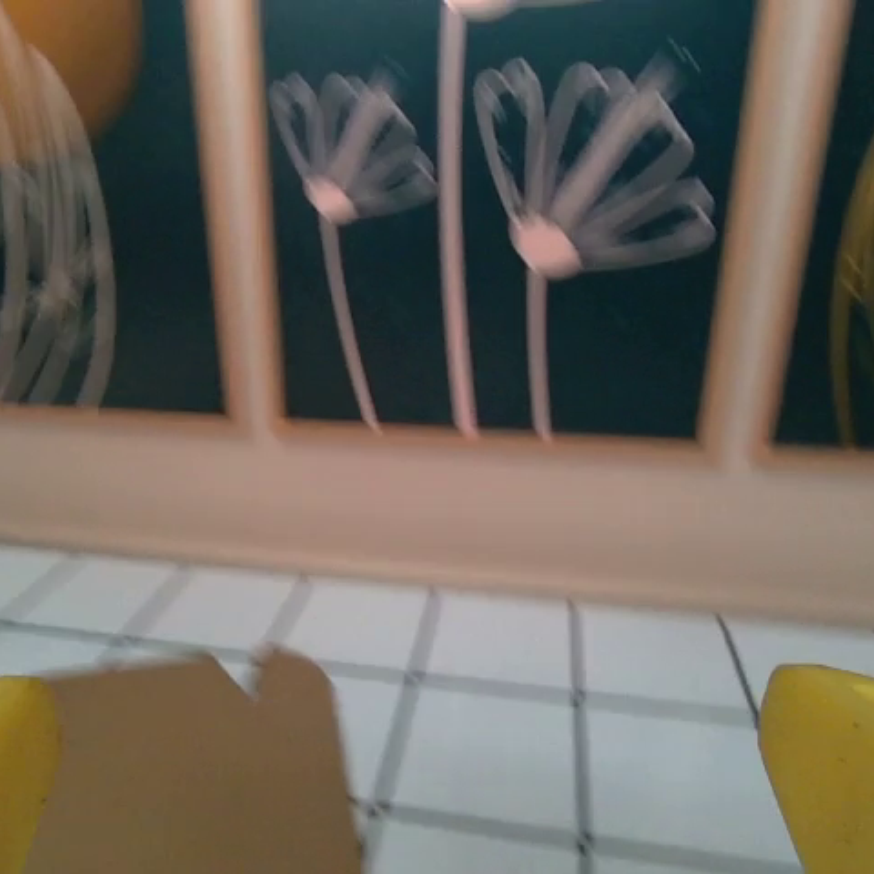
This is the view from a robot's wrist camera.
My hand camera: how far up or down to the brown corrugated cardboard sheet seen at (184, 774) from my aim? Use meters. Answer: down 0.251
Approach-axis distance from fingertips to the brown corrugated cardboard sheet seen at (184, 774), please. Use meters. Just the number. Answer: 0.191
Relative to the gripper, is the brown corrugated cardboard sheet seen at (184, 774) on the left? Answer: yes
